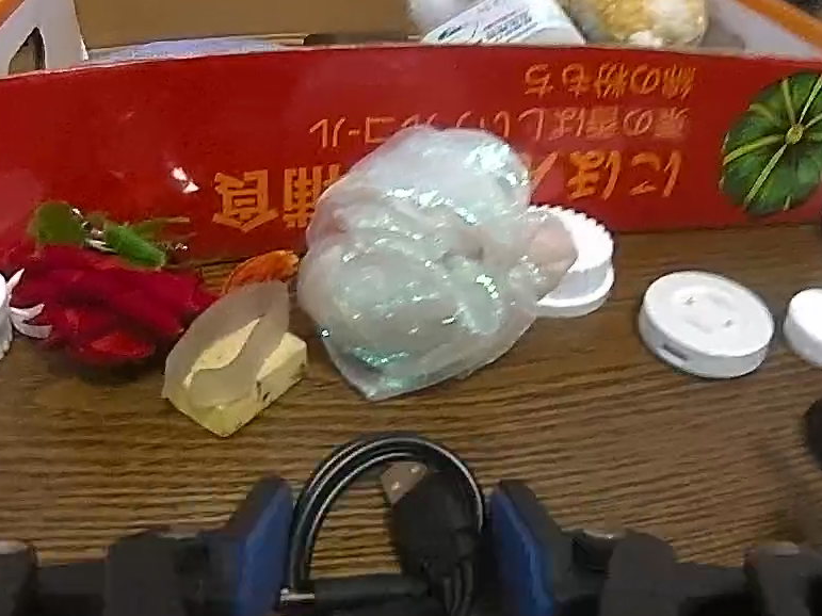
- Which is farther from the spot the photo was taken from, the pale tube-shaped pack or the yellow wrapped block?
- The pale tube-shaped pack is deeper.
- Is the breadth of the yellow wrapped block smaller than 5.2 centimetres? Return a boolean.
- true
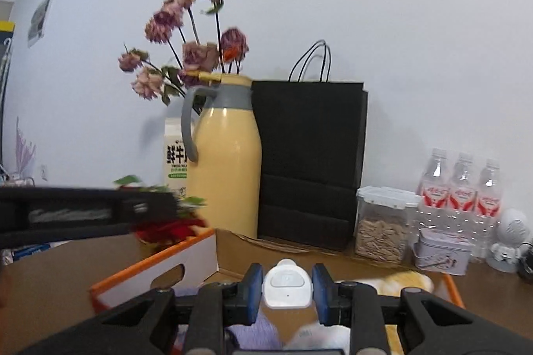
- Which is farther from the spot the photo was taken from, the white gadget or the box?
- The box is deeper.
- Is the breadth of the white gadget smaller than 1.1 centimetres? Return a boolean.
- false
